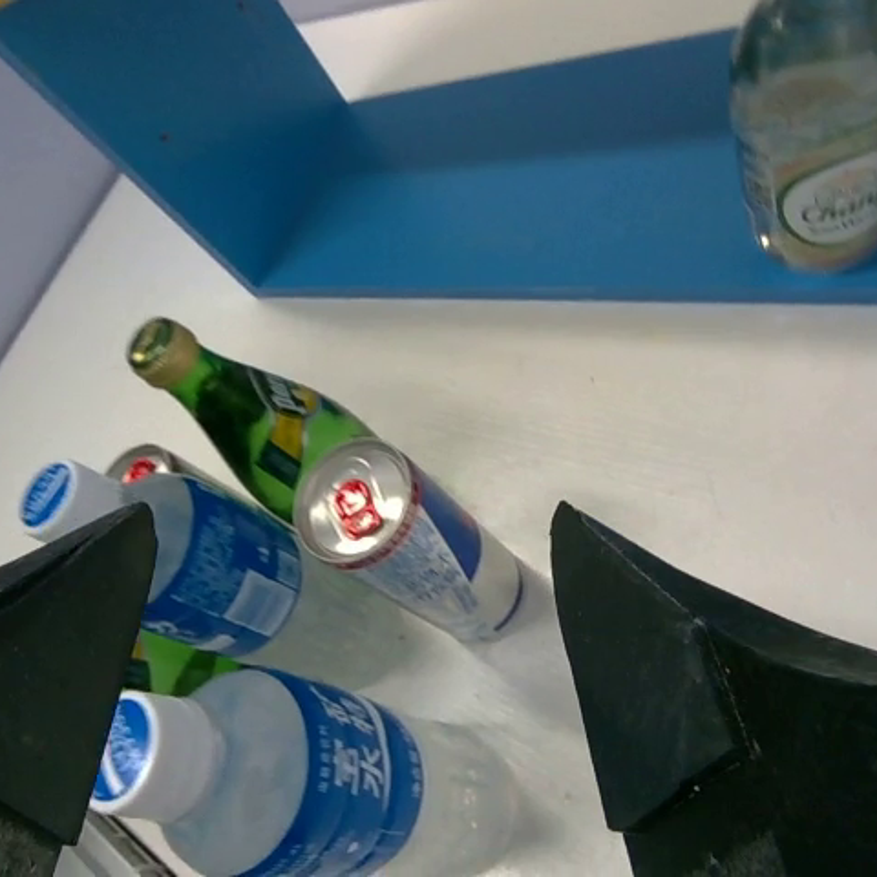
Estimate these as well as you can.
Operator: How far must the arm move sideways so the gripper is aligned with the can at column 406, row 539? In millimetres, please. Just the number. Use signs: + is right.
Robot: 17
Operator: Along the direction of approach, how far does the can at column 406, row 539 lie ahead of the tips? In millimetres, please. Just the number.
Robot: 59
